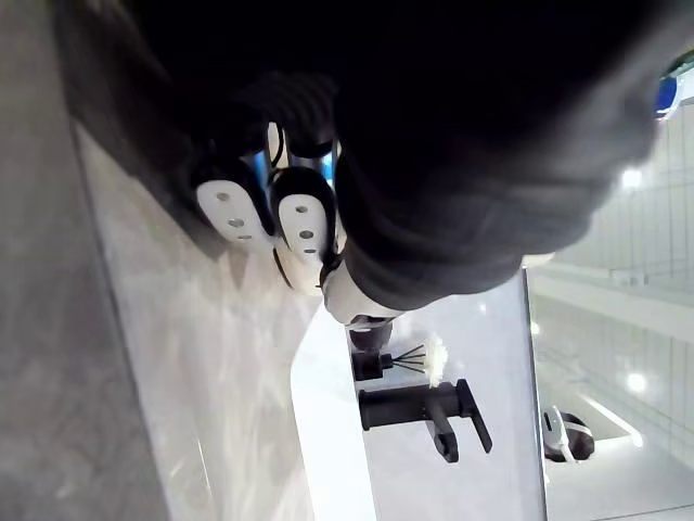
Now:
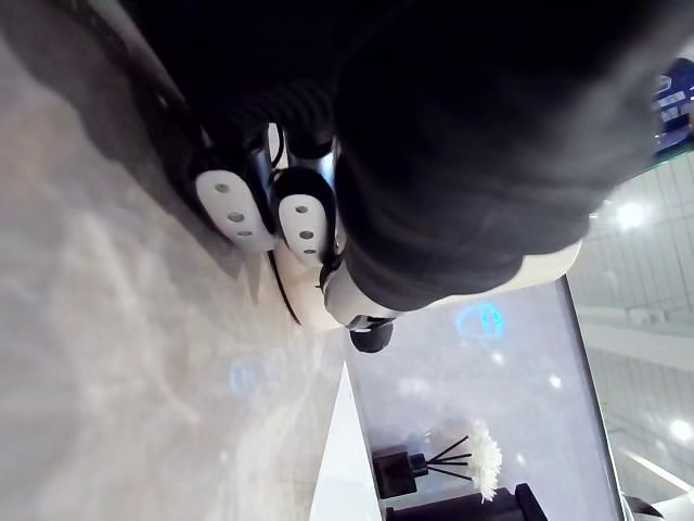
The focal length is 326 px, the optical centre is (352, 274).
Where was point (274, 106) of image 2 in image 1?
on the gripper
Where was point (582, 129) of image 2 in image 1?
on the gripper
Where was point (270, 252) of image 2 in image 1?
hidden
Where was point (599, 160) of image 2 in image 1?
on the gripper
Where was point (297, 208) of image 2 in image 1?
on the gripper
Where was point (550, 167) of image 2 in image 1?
on the gripper
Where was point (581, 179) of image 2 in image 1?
on the gripper
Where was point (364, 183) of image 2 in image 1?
on the gripper
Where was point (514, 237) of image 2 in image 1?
on the gripper
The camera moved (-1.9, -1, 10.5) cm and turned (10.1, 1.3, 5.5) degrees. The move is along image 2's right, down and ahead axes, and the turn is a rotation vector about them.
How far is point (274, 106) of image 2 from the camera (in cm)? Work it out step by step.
In image 1: it moves with the camera, so can't triangulate
Depth by eye ≈ 7.0 cm
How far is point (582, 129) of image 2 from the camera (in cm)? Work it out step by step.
In image 1: it moves with the camera, so can't triangulate
Depth by eye ≈ 4.4 cm
